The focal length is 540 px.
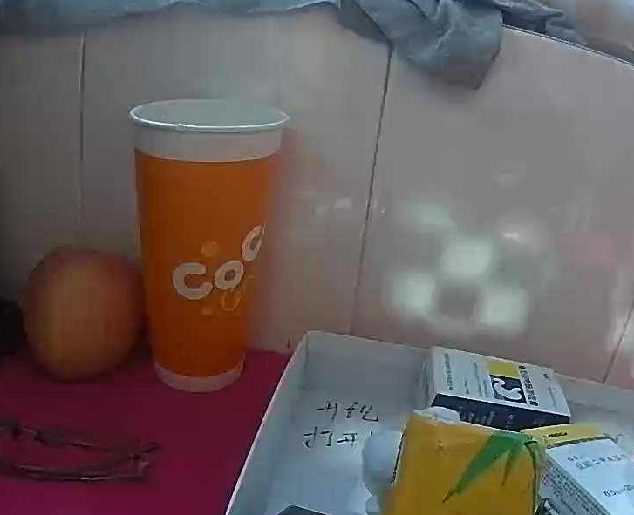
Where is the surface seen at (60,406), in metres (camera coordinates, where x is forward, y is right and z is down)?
(0.292, -0.158, 0.084)

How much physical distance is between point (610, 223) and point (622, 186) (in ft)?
0.09

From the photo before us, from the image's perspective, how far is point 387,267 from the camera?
349mm

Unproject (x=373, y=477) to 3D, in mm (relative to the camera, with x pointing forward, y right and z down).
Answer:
(200, 22, 87)

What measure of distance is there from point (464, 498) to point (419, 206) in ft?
0.67

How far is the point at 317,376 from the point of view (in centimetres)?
33.2

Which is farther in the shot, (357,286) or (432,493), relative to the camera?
(357,286)

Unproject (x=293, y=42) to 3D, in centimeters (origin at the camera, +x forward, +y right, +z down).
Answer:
(30.7, -1.5, -13.1)

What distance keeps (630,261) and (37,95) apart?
42.2 centimetres

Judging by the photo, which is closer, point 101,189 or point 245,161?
point 245,161

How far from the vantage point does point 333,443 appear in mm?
293

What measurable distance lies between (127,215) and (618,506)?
337 mm

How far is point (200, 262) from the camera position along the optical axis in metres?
0.28

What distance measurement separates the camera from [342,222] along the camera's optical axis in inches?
13.51

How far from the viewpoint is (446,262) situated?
0.34 meters

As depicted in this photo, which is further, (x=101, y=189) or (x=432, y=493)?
(x=101, y=189)

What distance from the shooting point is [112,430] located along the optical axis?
28.1cm

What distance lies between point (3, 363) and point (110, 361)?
86 mm

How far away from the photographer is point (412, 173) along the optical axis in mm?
327

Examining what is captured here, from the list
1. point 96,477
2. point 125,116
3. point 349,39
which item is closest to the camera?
point 96,477

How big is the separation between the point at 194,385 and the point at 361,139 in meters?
0.18

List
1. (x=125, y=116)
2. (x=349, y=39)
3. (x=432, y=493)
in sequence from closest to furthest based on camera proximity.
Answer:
1. (x=432, y=493)
2. (x=349, y=39)
3. (x=125, y=116)

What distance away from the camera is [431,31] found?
0.929 ft
